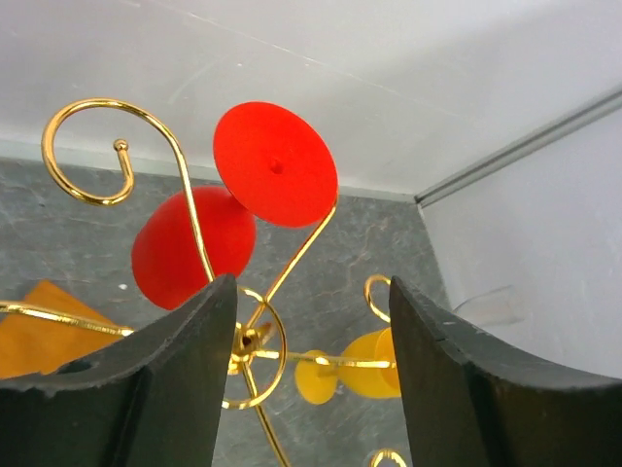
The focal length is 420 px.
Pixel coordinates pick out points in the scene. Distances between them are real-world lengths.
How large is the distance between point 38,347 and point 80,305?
53 mm

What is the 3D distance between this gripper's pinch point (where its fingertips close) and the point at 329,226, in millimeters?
585

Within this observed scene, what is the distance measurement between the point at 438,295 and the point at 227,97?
1.903ft

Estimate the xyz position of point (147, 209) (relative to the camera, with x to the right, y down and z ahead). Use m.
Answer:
(-0.209, -0.030, 0.541)

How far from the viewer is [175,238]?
0.926 ft

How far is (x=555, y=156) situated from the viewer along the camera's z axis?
75.9 cm

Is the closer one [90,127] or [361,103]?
[90,127]

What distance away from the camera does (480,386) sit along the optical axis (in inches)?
2.62

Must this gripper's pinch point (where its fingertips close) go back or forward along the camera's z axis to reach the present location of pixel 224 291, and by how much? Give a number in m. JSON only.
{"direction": "back", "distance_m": 0.020}

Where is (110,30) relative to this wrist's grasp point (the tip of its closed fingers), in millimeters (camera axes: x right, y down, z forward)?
(-182, -202, 231)

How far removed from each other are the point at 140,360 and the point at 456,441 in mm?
61

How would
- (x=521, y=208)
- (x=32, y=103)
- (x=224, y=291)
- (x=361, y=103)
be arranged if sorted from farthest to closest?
1. (x=521, y=208)
2. (x=361, y=103)
3. (x=32, y=103)
4. (x=224, y=291)

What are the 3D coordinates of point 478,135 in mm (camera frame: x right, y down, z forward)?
(300, -175, 744)

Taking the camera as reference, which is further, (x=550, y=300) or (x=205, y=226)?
(x=550, y=300)

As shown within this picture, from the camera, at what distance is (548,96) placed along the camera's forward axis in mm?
658

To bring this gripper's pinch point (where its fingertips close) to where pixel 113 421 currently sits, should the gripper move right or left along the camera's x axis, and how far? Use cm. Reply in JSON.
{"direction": "left", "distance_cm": 2.9}

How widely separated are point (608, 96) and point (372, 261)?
480 millimetres

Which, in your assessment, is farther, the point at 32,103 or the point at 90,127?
the point at 90,127

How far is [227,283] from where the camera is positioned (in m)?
0.136

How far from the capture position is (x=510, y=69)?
1.863 ft

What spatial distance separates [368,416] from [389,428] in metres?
0.046

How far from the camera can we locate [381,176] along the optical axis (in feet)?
2.692

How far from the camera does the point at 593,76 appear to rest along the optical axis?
0.626 m

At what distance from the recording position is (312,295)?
25.70 inches

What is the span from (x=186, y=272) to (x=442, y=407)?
9.03 inches

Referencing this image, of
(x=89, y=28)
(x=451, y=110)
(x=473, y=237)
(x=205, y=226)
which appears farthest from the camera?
(x=473, y=237)

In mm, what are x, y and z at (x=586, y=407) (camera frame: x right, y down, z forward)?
(29, 18, 44)
